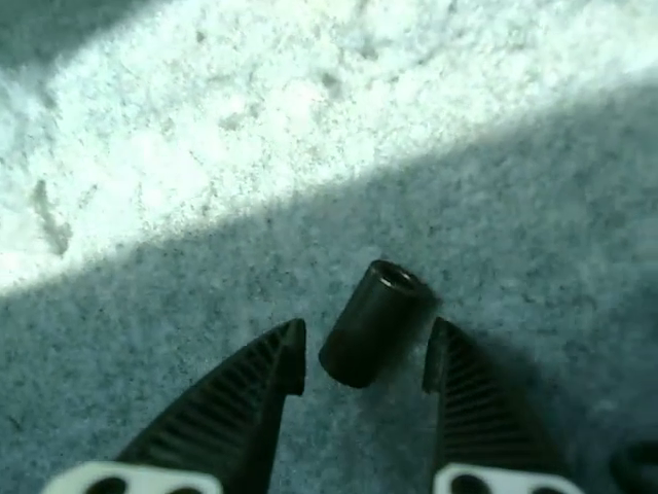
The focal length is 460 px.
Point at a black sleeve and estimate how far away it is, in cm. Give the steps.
Pixel: (373, 321)
Edges: (345, 384), (411, 274)
Apparent size = sqrt((411 - 345)^2 + (384 - 274)^2) = 128 px
Actual size: about 3.7 cm
Distance from the camera = focal length * actual size / apparent size = 460 * 3.7 / 128 = 13.3 cm
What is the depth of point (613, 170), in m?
0.112
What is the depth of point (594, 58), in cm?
10.8
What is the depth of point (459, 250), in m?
0.128
